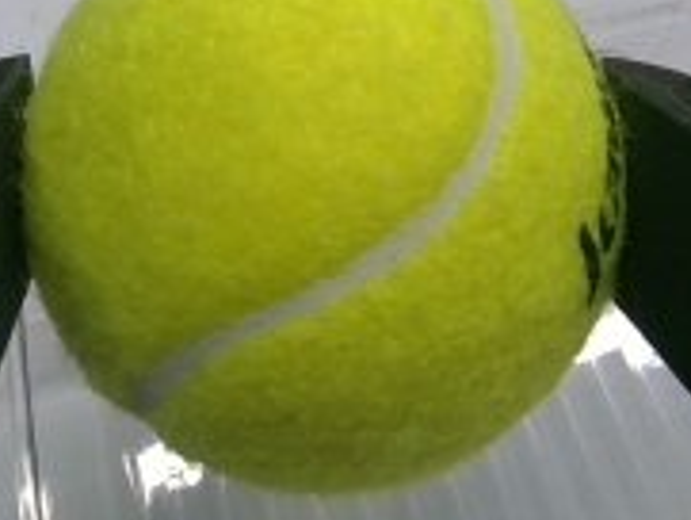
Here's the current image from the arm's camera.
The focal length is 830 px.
Tell me the distance from the viewpoint to the ball @ x=292, y=112. A rough figure will do. Don't guess: give "none" if it isn't shown.
8 centimetres
Depth comparison between point x=616, y=498 and point x=528, y=246: which is farther?
point x=616, y=498
